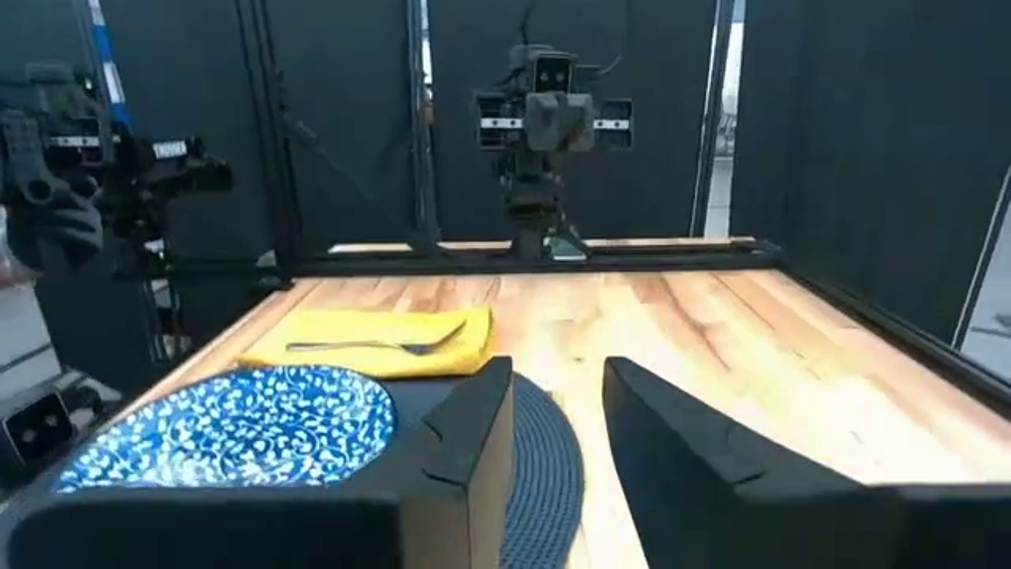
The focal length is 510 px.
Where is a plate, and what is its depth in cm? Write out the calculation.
Position in the image: (286, 425)
Opposite edges: (108, 431), (395, 422)
Apparent size = sqrt((395 - 108)^2 + (431 - 422)^2) = 287 px
True size ≈ 20.1 cm
Distance from the camera = focal length * true size / apparent size = 510 * 20.1 / 287 = 35.7 cm
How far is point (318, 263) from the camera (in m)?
0.765
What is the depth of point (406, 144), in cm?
146.4
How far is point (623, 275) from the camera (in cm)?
72.5
